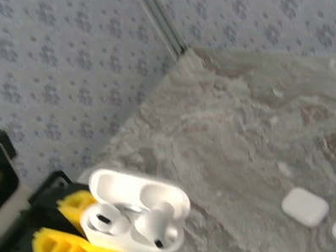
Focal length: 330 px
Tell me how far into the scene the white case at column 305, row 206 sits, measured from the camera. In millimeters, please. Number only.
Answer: 442
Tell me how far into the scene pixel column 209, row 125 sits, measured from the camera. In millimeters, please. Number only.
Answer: 672
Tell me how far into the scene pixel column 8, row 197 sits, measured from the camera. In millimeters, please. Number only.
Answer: 205
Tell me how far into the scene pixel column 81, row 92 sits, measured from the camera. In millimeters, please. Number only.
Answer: 808
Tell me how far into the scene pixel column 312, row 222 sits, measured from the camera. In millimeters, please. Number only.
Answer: 429
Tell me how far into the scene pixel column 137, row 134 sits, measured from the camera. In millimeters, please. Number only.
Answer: 771
